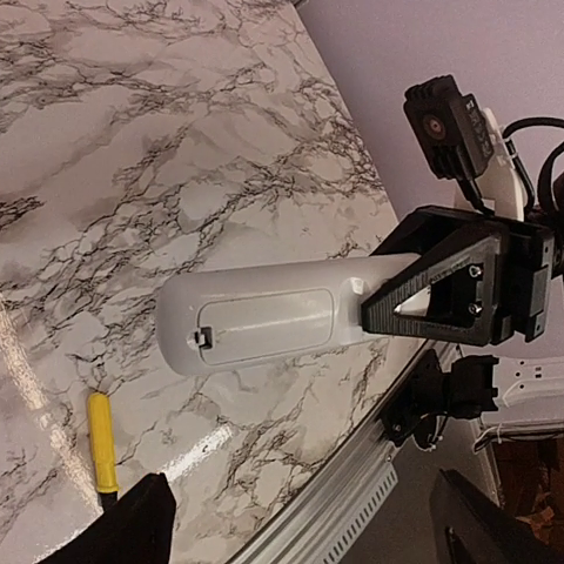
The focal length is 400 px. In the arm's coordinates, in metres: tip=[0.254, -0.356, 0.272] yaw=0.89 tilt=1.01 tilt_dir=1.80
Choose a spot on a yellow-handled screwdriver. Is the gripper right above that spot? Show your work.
Yellow-handled screwdriver: pixel (100, 417)
Going straight down, the gripper lands at: (75, 432)
Gap right in the image ≈ 0.017 m
Gap up in the image ≈ 0.014 m
Image right, in the arm's axes = (cos(yaw), sin(yaw)) = (cos(0.89), sin(0.89)) = (0.629, 0.777)
Image up, in the arm's axes = (-sin(yaw), cos(yaw)) = (-0.777, 0.629)
Move = gap right · image right + gap up · image up = 0.017 · (0.629, 0.777) + 0.014 · (-0.777, 0.629) = (0.000, 0.022) m
Target = tip + move = (0.254, -0.356) + (0.000, 0.022) = (0.254, -0.334) m
Length of the move = √(0.000² + 0.022²) = 0.022 m
Lined up (within 0.02 m)? 0.022 ≥ 0.02, so no
